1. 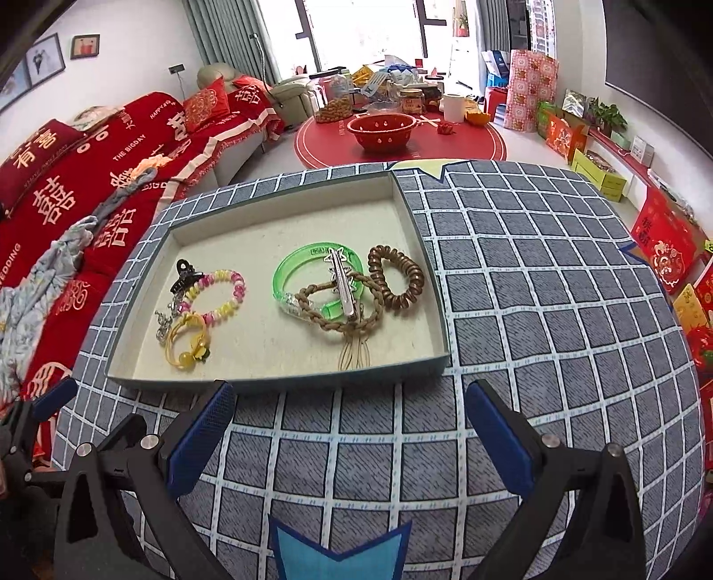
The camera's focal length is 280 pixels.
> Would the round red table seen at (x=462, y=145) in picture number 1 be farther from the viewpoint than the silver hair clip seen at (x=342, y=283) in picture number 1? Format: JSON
{"result": true}
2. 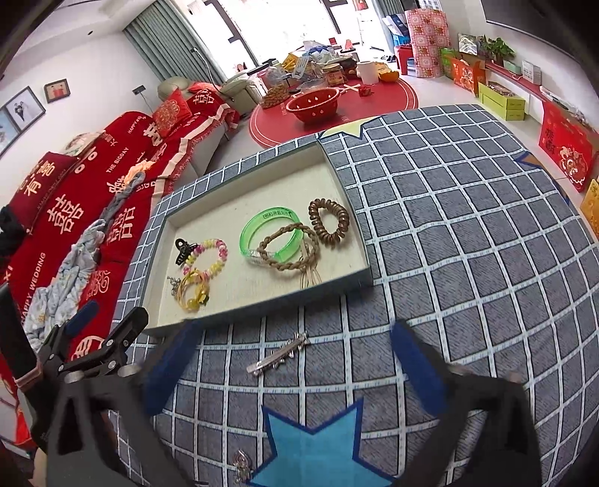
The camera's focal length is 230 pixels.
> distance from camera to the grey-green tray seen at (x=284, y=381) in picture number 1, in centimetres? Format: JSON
{"result_cm": 15.4}
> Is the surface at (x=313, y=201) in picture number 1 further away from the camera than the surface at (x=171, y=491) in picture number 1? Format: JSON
{"result": true}
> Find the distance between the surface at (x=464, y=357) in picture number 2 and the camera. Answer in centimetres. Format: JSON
{"result_cm": 12.6}
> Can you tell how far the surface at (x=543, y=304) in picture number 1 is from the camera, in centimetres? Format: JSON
{"result_cm": 18.1}
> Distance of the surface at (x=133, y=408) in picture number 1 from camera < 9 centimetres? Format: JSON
{"result": false}
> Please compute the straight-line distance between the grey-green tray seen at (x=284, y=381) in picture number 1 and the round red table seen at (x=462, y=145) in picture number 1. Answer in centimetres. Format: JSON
{"result_cm": 73.7}
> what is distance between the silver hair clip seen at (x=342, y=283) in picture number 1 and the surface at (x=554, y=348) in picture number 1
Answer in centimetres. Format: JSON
{"result_cm": 16.4}
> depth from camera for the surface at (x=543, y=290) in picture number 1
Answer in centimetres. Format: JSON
{"result_cm": 18.8}
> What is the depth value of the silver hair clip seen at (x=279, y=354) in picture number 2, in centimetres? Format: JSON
{"result_cm": 18.4}
